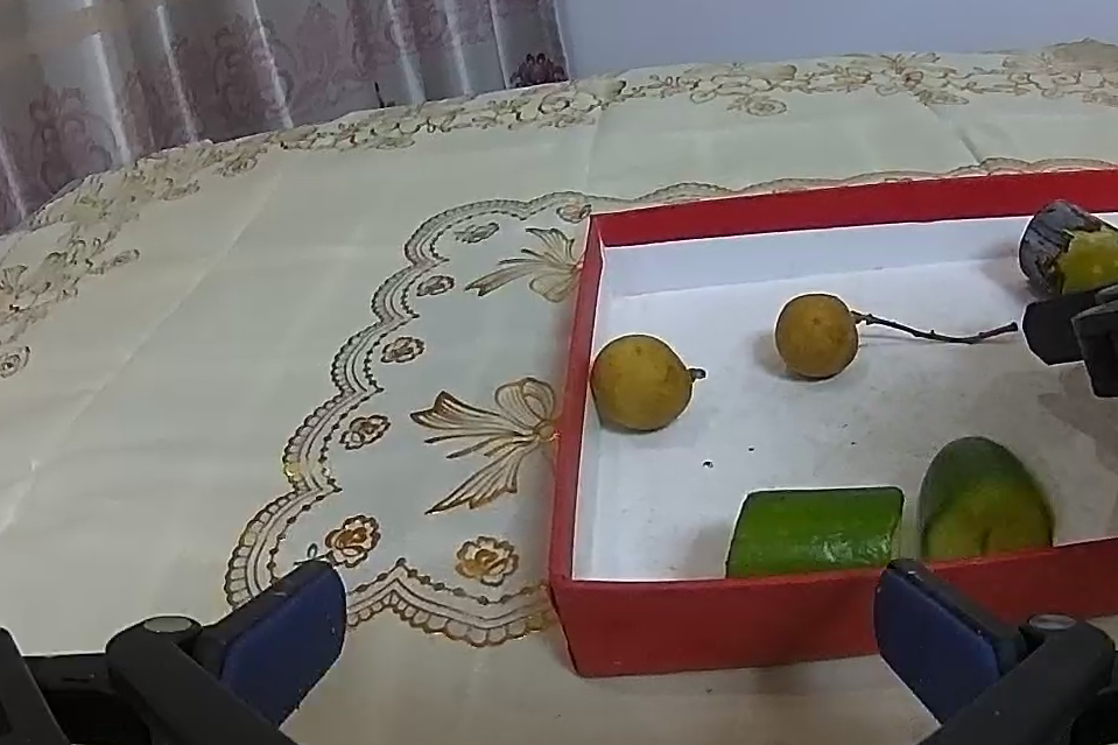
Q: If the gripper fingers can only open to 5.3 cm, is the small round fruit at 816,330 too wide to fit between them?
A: no
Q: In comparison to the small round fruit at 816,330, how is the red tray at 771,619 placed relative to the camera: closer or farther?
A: closer
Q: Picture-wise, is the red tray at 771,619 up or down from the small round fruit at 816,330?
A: down
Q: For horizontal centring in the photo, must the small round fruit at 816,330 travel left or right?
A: left
